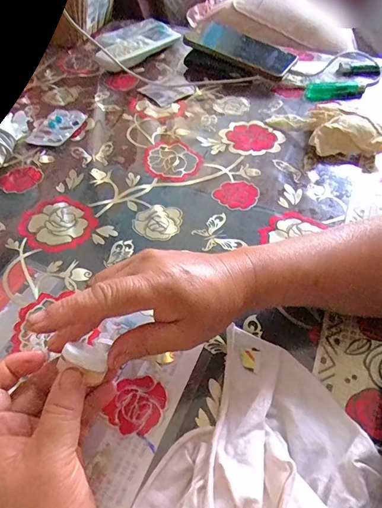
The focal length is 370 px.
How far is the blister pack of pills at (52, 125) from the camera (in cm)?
49.5
